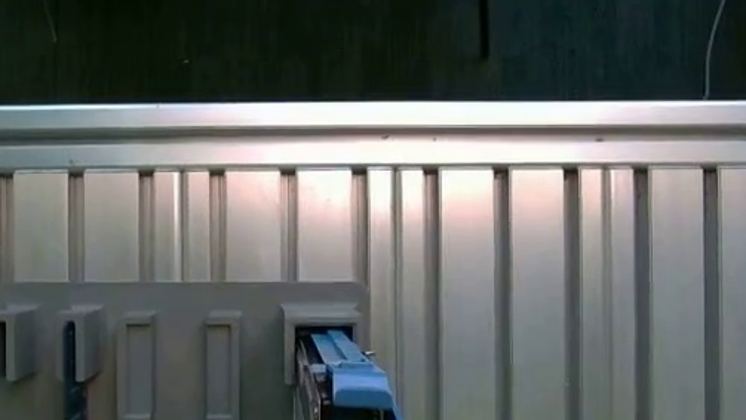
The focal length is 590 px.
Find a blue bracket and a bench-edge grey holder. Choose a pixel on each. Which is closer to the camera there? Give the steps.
Blue bracket: at (367, 419), depth ≈ 17.2 cm
Bench-edge grey holder: at (14, 322), depth ≈ 29.7 cm
Comparison: 17.2 < 29.7
Closer: blue bracket
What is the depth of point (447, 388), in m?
0.327
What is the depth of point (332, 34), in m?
1.136
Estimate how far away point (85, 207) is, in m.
0.325
